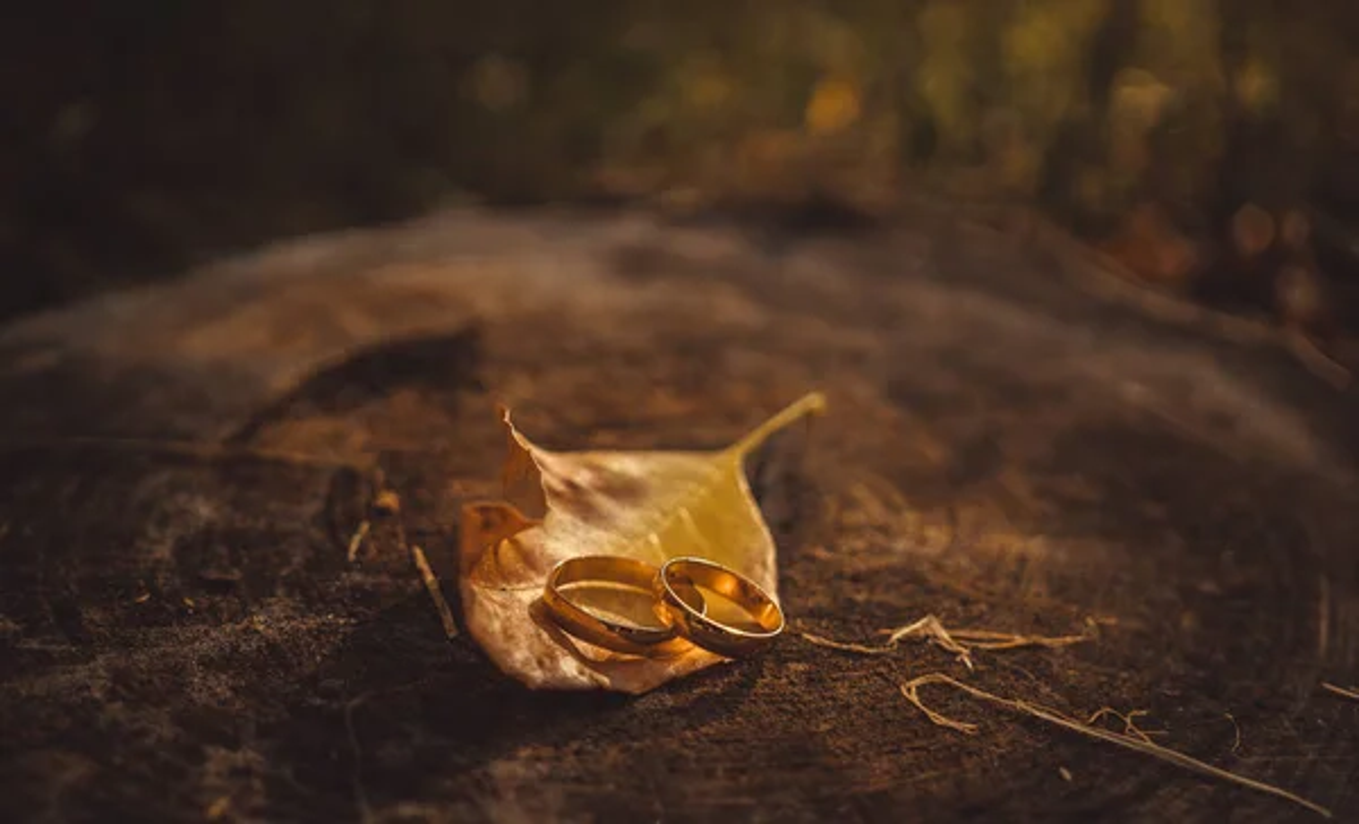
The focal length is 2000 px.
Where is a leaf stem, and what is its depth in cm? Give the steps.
Position in the image: (780, 422)
Endpoints: (730, 453), (823, 395)
Span in the image = √((823 - 730)² + (453 - 395)²) = 110 px
True span ≈ 1.9 cm
Depth = focal length · true span / span in the image = 2000 · 1.9 / 110 = 34.5 cm
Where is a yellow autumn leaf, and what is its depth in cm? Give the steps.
Position in the image: (605, 526)
Endpoints: (465, 612), (823, 408)
Span in the image = √((823 - 465)² + (612 - 408)²) = 412 px
True span ≈ 6.3 cm
Depth = focal length · true span / span in the image = 2000 · 6.3 / 412 = 30.6 cm
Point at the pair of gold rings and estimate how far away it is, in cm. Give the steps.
Position in the image: (664, 605)
Endpoints: (544, 594), (782, 621)
Span in the image = √((782 - 544)² + (621 - 594)²) = 240 px
True span ≈ 3.5 cm
Depth = focal length · true span / span in the image = 2000 · 3.5 / 240 = 29.2 cm
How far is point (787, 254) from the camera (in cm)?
47.6
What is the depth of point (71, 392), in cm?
35.7
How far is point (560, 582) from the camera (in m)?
0.295
